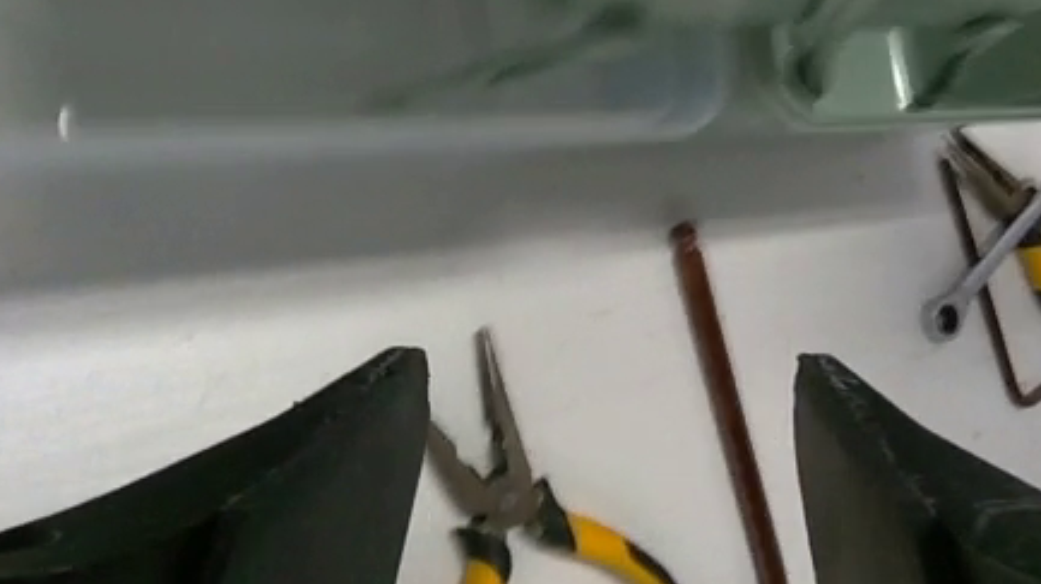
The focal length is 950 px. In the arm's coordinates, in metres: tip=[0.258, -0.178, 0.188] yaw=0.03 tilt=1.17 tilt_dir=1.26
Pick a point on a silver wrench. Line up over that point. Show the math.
Silver wrench: pixel (943, 311)
Going straight down, the gripper lands at: (272, 396)
Gap right in the image ≈ 0.324 m
Gap up in the image ≈ 0.047 m
Image right, in the arm's axes = (cos(yaw), sin(yaw)) = (cos(0.03), sin(0.03)) = (1.000, 0.030)
Image up, in the arm's axes = (-sin(yaw), cos(yaw)) = (-0.030, 1.000)
Move = gap right * image right + gap up * image up = 0.324 * (1.000, 0.030) + 0.047 * (-0.030, 1.000) = (0.323, 0.057) m
New position = tip + move = (0.258, -0.178) + (0.323, 0.057) = (0.581, -0.121) m
Length of the move = sqrt(0.323^2 + 0.057^2) = 0.328 m
Lined up before the move (within 0.02 m)? 0.328 >= 0.02, so no
